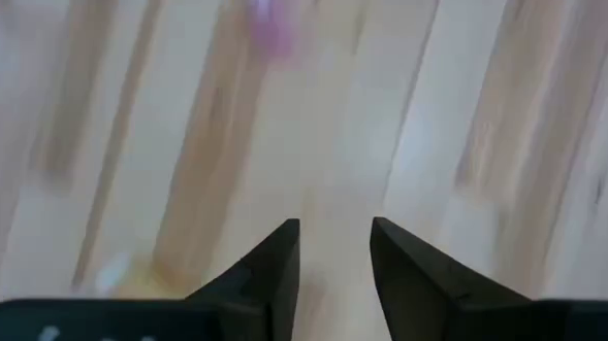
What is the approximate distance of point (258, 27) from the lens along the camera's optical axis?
0.209m

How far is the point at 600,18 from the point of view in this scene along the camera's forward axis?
22.3 centimetres

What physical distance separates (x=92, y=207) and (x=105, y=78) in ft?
0.261

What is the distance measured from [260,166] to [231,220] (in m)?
0.039

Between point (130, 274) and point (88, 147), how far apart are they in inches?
3.26

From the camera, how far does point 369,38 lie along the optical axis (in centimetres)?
21.4

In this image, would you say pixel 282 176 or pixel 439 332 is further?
pixel 282 176

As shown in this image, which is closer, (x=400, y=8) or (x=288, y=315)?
(x=288, y=315)

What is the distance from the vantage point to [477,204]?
222mm

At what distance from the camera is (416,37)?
0.216 metres

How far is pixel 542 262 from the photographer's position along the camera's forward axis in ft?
0.742

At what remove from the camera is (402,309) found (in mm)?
81

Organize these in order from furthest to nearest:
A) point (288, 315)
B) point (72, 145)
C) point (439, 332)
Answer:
point (72, 145) → point (288, 315) → point (439, 332)

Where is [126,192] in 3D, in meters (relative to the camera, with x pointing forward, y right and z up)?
(0.206, -0.110, -0.013)

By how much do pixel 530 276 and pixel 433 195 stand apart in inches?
3.57

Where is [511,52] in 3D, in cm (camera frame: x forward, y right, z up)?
(22.0, 13.7, 7.9)

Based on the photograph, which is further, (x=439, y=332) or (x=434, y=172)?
(x=434, y=172)

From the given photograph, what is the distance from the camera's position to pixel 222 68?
208 millimetres

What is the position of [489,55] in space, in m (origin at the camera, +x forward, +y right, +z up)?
(0.219, 0.122, 0.076)

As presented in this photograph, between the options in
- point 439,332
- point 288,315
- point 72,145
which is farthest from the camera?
point 72,145

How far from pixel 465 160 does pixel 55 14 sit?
27.1cm

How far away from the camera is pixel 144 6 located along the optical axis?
204mm

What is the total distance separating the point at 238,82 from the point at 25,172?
0.141 m
